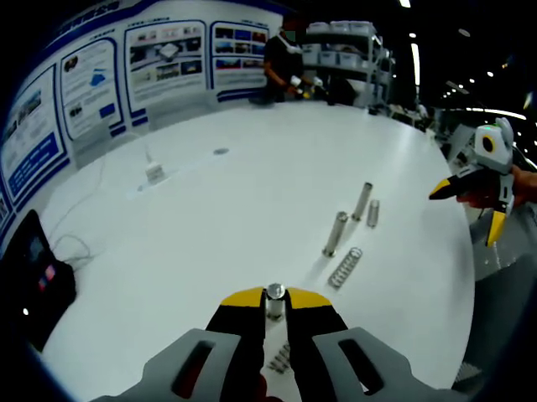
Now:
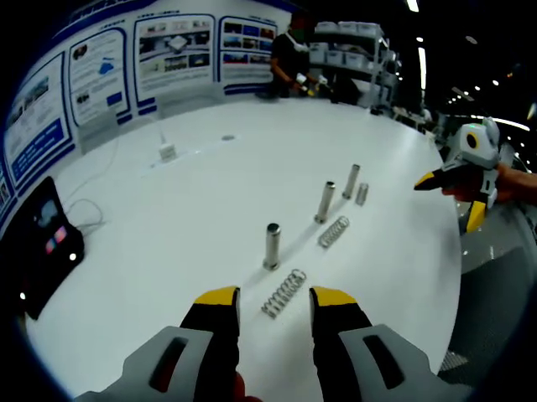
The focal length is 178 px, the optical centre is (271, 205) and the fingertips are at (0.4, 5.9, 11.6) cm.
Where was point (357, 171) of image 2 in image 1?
[370, 190]
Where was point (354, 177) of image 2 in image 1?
[366, 198]
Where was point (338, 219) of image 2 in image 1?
[350, 250]
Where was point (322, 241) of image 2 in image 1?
[334, 281]
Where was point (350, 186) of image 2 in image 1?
[360, 207]
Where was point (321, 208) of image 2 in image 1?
[332, 241]
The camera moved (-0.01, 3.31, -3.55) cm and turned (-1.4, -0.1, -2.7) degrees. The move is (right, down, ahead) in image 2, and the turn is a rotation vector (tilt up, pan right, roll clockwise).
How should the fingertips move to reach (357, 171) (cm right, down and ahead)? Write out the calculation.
Same point in image 1: (370, 190)
Lens distortion: too large to triangulate
Depth by eye ≈ 23.7 cm
Right of the camera ≈ 12.7 cm
Down from the camera ≈ -5.0 cm
From the fingertips = (right, down, depth) − fingertips = (12.7, -5.0, 23.7) − (0.4, 5.9, 11.6) = (12.3, -10.9, 12.1) cm
Would closing now pinch that exact spot? no
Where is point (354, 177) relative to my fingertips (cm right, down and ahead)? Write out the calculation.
Same point in image 1: (366, 198)
Lens distortion: too large to triangulate
Depth by eye ≈ 24.5 cm
Right of the camera ≈ 12.5 cm
Down from the camera ≈ -4.1 cm
From the fingertips = (right, down, depth) − fingertips = (12.5, -4.1, 24.5) − (0.4, 5.9, 11.6) = (12.1, -10.0, 12.9) cm
Would closing now pinch that exact spot? no
